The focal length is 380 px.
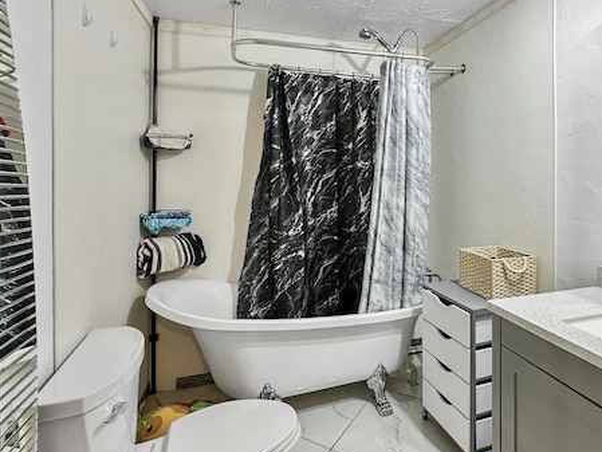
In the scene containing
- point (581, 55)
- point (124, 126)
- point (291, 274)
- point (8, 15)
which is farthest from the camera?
point (291, 274)

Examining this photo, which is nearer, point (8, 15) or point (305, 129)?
point (8, 15)

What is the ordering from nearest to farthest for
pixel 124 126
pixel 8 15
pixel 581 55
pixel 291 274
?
1. pixel 8 15
2. pixel 581 55
3. pixel 124 126
4. pixel 291 274

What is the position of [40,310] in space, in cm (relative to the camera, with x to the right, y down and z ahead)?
(-74, 24, 121)

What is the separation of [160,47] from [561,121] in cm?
229

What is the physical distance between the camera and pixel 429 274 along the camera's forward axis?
2.36 metres

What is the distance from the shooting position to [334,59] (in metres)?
2.59

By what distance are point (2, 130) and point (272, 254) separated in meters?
1.54

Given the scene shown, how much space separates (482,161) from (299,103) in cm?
116

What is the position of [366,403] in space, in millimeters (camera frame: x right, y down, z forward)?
(393, 1013, 2206)

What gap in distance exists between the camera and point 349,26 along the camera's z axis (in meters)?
2.28

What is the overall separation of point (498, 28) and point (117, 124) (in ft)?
6.64

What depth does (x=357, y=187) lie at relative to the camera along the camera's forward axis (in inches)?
96.6

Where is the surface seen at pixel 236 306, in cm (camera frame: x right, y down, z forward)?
(-38, 49, 241)

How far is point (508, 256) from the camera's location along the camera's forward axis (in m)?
1.88

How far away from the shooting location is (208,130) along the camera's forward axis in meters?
2.48

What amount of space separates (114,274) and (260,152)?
1160mm

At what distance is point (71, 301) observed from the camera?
140 centimetres

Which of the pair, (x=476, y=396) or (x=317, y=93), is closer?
(x=476, y=396)

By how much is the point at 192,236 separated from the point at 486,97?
1933 mm

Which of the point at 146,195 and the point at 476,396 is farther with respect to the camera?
the point at 146,195

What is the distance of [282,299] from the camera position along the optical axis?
2.31 metres

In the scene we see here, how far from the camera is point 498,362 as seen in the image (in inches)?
49.3
